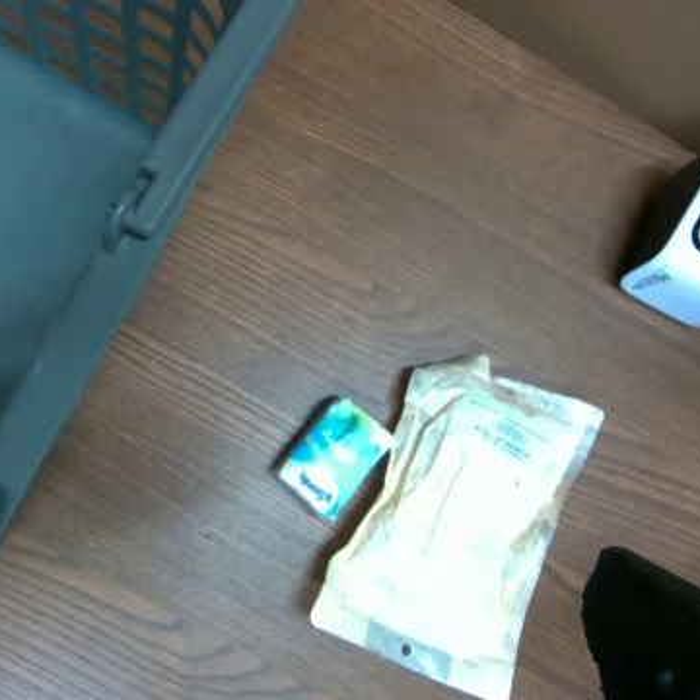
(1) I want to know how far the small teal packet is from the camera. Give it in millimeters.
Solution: 440 millimetres
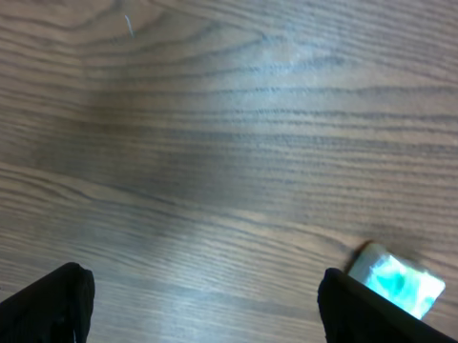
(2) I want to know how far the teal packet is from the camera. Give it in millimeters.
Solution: 216 millimetres
